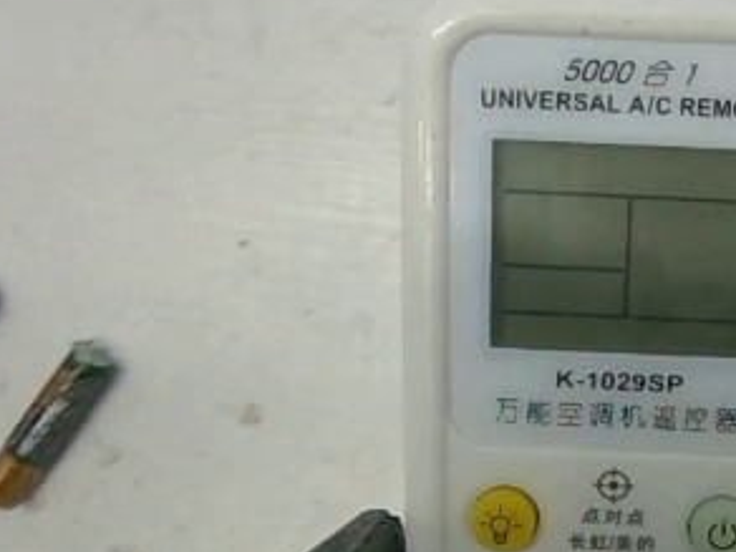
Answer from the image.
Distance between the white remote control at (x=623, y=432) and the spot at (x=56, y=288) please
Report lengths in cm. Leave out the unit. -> 19.2
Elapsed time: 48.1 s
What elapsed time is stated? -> 48.1 s
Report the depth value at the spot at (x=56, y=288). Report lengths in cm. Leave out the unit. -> 28.1
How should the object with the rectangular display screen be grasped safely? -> Gently by its sides, avoiding the screen.
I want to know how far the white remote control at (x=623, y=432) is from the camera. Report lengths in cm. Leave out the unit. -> 11.7
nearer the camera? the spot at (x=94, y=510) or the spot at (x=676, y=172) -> spot at (x=676, y=172)
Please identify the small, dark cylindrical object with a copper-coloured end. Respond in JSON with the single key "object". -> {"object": "battery"}
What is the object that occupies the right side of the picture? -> It is a universal air conditioner remote control.
